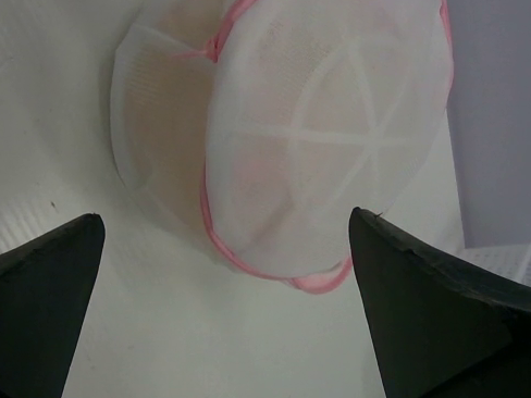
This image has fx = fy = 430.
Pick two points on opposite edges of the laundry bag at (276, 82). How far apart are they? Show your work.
Real size ≈ 17.9 cm
Endpoints: (144, 6), (419, 165)
Size in pixels = √((419 - 144)² + (165 - 6)²) = 318 px
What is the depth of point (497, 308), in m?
0.065
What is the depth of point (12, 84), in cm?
20.9
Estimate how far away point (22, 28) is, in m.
0.210
